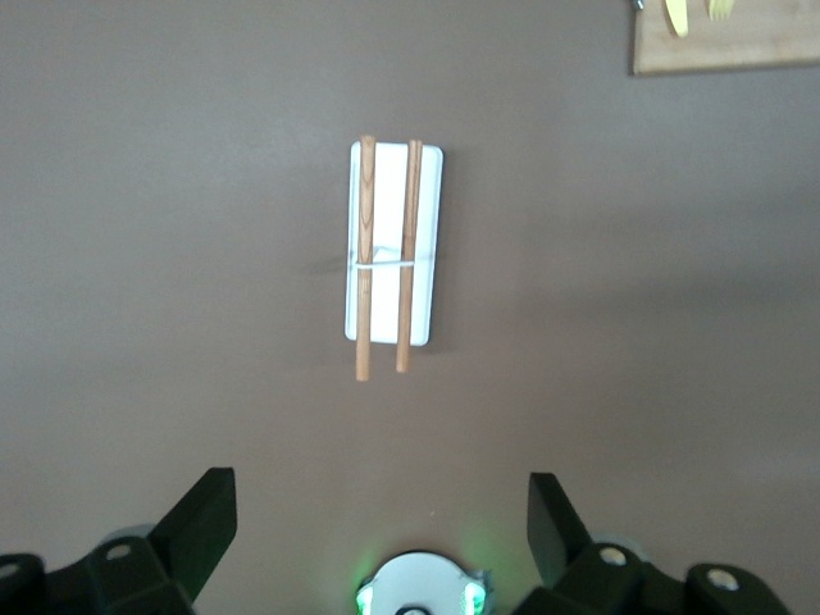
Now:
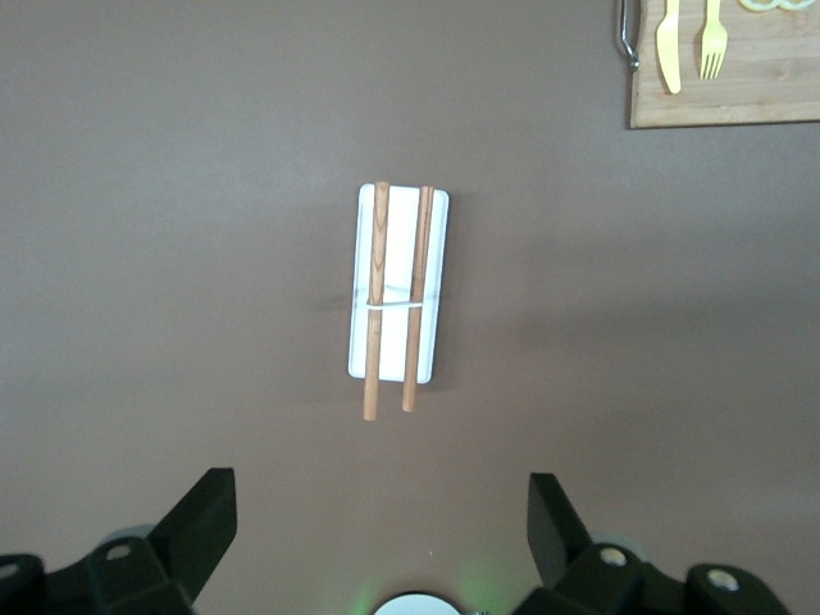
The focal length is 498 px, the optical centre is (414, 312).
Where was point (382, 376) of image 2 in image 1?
[374, 337]
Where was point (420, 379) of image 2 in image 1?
[415, 341]
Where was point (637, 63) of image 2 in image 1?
[640, 2]
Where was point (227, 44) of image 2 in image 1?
out of view
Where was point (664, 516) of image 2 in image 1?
[667, 478]
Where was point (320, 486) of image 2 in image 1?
[321, 448]
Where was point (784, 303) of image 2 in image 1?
[796, 258]
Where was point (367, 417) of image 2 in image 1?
[359, 377]
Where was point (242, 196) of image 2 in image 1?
[233, 158]
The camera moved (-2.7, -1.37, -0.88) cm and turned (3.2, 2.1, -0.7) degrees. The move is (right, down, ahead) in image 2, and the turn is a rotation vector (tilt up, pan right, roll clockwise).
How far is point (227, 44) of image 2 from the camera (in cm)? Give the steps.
Same point in image 1: out of view, so can't triangulate
Depth ≈ 56.2 cm
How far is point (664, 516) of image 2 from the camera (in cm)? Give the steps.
Same point in image 1: (667, 478)
Lens distortion: small
Corrected for the turn = (667, 478) rotated by (-3.2, -2.1, 0.7) degrees = (647, 509)
Parallax in x = 647 − 664 = -17 px
Pixels from centre = 647 − 414 = 233 px
Depth = (focal length × move right − pixels from centre × move ahead) ÷ parallax = (498 × (-2.7) − 233 × (-0.88)) ÷ (-17) = (-1344.6 − (-205.04)) ÷ (-17) = -1139.56 ÷ (-17) = 67.0 cm
